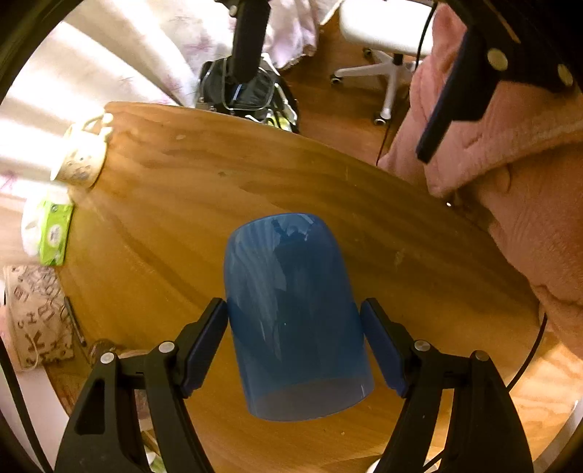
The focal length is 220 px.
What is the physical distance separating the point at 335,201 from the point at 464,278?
0.12 metres

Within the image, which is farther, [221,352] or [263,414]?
[221,352]

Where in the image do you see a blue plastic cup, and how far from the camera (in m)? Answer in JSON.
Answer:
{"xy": [295, 312], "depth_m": 0.089}

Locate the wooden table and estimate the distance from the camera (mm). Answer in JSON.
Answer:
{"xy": [182, 189], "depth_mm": 193}

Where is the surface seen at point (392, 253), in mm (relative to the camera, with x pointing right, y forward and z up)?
(70, 146, -7)

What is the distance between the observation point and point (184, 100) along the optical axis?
543 millimetres

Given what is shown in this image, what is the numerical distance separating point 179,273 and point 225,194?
0.08 m

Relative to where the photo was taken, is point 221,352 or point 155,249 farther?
point 155,249

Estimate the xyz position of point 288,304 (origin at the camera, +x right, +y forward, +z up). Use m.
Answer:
(-0.002, 0.090, -0.025)

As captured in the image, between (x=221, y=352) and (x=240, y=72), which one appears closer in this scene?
(x=240, y=72)

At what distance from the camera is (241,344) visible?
0.09 meters

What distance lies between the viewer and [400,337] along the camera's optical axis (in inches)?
2.98

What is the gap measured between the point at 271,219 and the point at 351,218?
6.9cm

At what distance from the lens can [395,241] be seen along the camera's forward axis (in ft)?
0.48

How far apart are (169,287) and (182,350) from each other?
142 millimetres

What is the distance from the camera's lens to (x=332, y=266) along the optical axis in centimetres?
10.4

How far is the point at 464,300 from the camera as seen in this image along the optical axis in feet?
0.42

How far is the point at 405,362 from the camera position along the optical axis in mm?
63

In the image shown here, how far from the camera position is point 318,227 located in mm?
112
